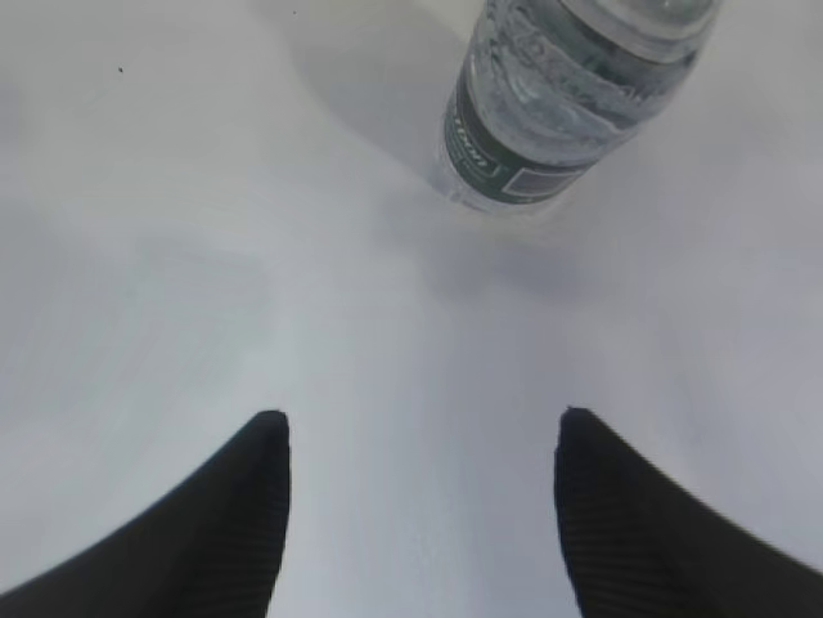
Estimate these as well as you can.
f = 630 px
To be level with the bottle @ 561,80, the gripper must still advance 6.1 cm.
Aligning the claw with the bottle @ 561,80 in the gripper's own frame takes 3.4 cm right and 6.5 cm up.
